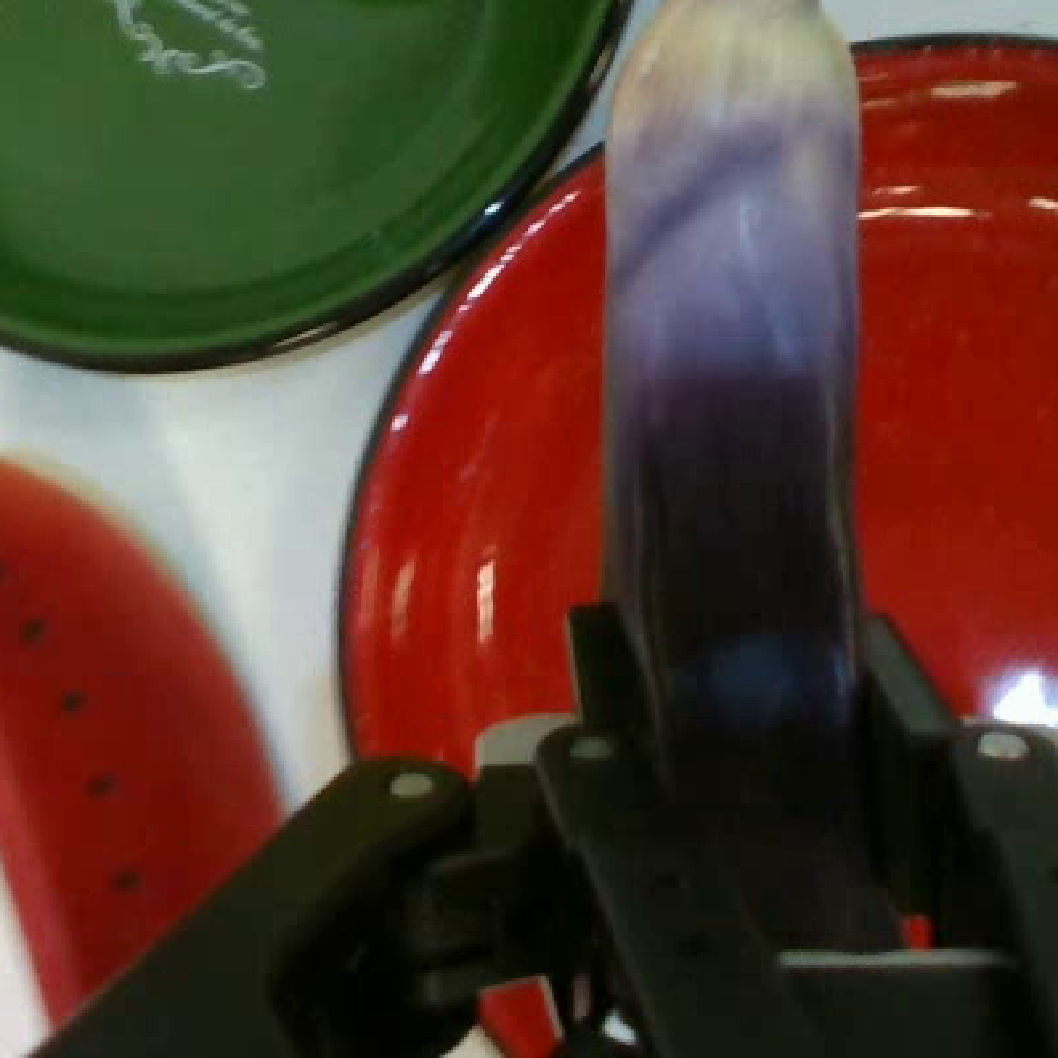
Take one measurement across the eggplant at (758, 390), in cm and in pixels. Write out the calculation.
Real span ≈ 2.5 cm
Opposite edges: (607, 398), (856, 386)
Span in the image = √((856 - 607)² + (398 - 386)²) = 249 px
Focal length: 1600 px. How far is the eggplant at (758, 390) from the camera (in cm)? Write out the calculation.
Distance from the camera = focal length × real span / span in the image = 1600 × 2.5 / 249 = 16.1 cm
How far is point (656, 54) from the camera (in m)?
0.160
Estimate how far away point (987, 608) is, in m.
0.345
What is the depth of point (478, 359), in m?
0.351
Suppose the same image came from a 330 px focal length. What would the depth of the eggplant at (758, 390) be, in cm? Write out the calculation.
Distance from the camera = focal length × real span / span in the image = 330 × 2.5 / 249 = 3.3 cm
